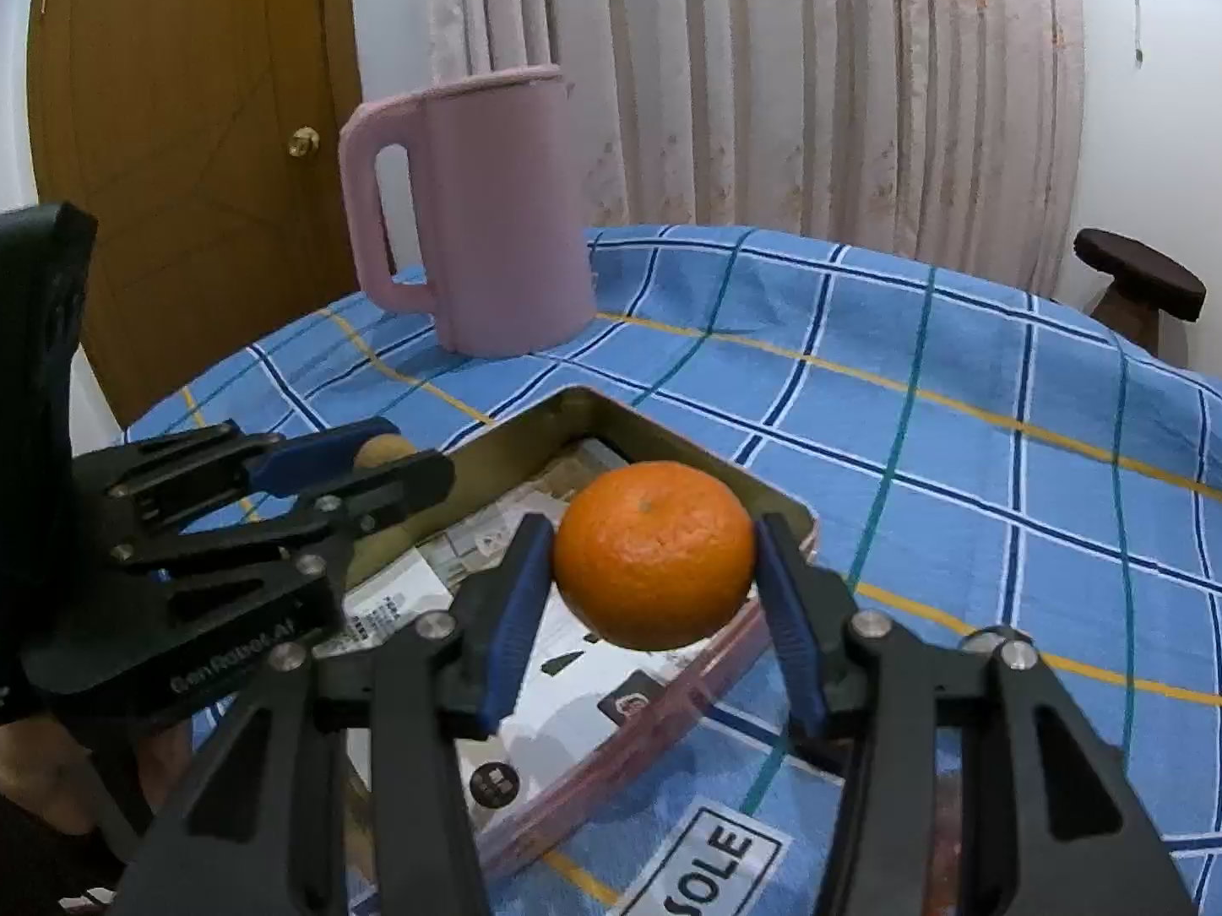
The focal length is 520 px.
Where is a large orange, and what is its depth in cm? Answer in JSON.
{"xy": [653, 559], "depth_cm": 10.1}
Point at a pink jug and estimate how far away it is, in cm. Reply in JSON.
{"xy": [493, 186], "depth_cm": 32.8}
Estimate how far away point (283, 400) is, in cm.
33.9
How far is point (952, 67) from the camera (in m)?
1.140
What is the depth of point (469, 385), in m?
0.357
